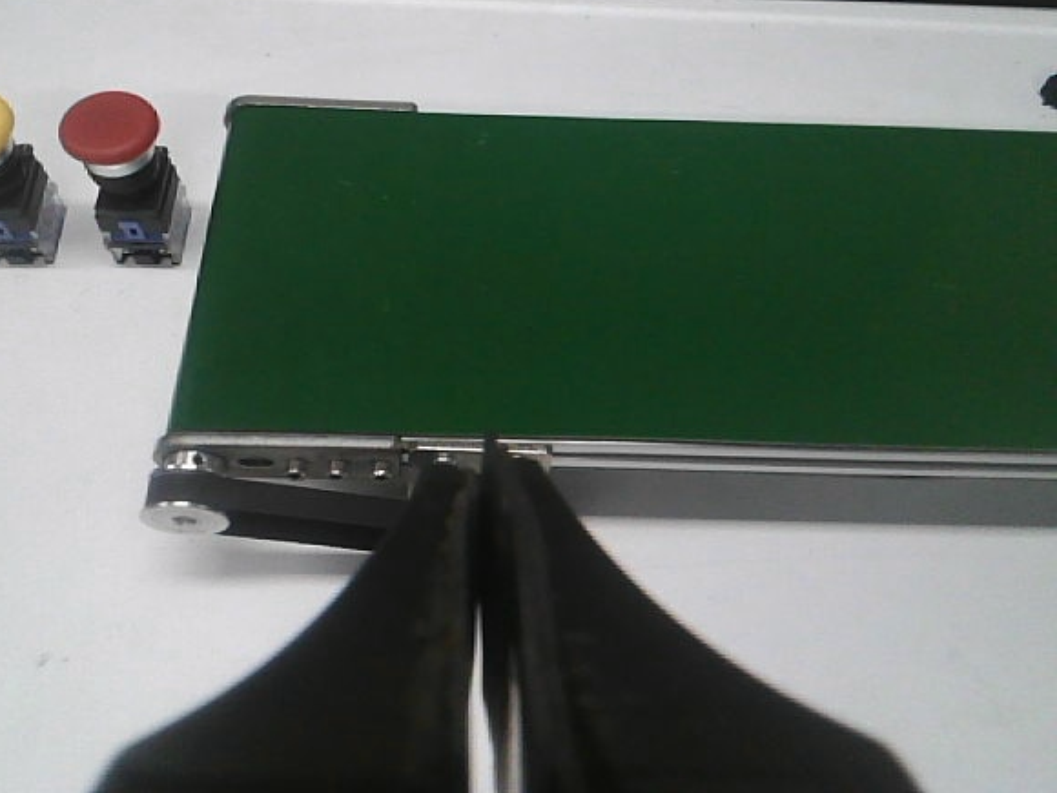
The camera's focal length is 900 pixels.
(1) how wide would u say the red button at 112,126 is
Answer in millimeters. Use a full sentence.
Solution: The red button at 112,126 has a width of 38mm.
